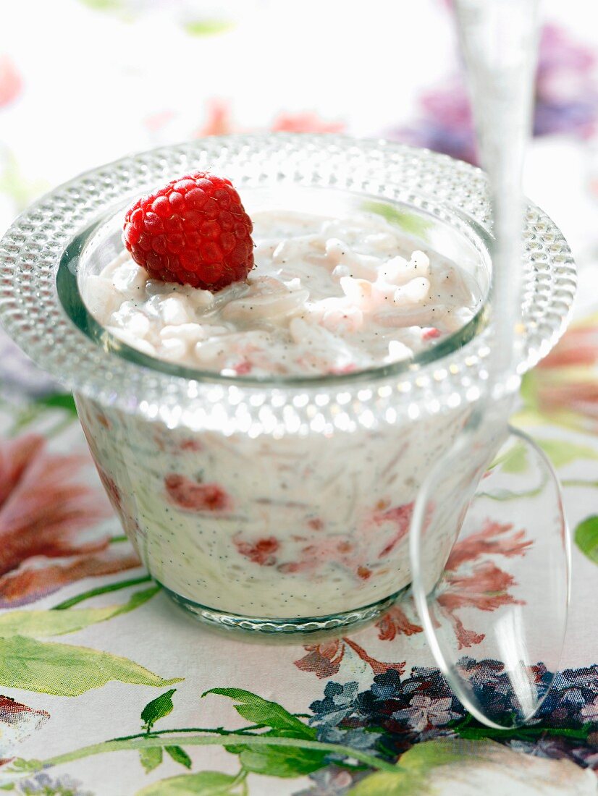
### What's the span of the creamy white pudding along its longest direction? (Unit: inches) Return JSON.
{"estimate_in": 2.6}

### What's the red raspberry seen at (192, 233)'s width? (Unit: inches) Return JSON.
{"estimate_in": 0.8}

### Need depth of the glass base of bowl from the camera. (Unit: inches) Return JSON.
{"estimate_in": 11.5}

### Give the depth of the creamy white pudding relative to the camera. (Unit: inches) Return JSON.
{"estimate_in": 11.3}

